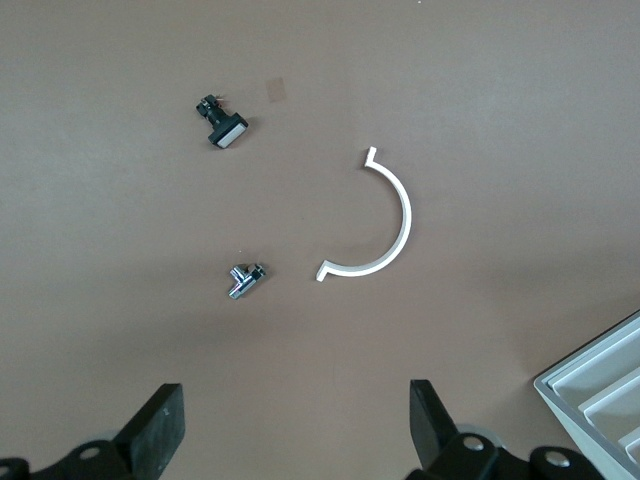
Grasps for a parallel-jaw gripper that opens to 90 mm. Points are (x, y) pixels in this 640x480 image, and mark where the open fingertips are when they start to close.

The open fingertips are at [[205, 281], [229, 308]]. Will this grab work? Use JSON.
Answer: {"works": false, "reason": "misses"}

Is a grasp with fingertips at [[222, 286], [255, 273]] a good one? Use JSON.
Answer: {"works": false, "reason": "finger_hits_object"}

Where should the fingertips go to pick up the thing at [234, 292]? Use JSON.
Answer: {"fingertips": [[230, 261], [256, 291]]}

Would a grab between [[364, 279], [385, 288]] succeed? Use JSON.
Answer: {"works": false, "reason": "misses"}

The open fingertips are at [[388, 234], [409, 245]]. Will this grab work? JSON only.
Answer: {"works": true}

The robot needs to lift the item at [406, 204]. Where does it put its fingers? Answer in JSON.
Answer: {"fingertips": [[389, 233], [410, 242]]}

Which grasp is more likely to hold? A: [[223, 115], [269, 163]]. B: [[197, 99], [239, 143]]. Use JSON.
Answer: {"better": "B", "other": "finger_hits_object"}

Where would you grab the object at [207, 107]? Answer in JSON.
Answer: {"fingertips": [[196, 95], [243, 144]]}

